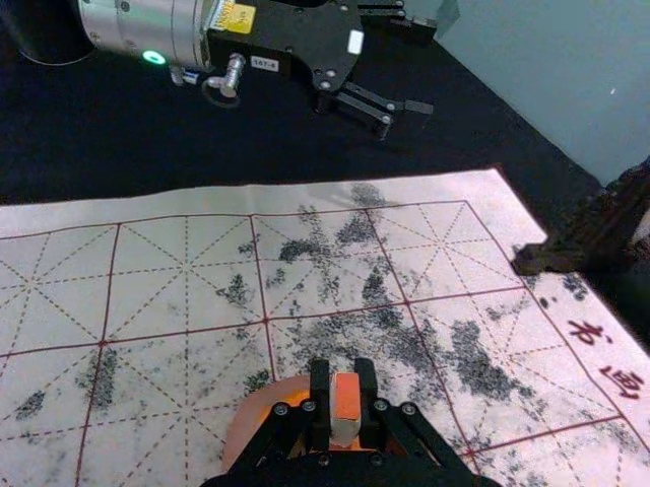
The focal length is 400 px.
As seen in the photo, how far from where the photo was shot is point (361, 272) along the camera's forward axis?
0.969 ft

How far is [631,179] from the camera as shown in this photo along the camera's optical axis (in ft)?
0.82

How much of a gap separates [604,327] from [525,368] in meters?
0.08

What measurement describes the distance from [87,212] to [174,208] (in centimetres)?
6.4

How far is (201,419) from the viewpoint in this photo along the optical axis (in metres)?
0.21

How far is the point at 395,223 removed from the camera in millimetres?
337

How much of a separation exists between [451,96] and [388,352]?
0.39m

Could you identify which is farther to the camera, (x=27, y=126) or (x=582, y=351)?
(x=27, y=126)

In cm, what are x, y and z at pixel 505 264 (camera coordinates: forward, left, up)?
(31.5, -14.5, -1.6)

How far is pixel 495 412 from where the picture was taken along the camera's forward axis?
0.23 metres

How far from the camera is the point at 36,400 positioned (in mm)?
212

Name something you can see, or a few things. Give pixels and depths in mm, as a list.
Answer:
- block (345, 397): 148 mm

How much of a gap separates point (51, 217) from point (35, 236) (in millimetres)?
21

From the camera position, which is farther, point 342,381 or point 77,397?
point 77,397

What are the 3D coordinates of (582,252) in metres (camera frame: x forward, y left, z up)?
(0.297, -0.195, -0.006)

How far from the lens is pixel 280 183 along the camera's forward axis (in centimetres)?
35.6

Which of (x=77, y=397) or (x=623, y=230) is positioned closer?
(x=77, y=397)

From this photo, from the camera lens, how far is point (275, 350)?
0.25 metres
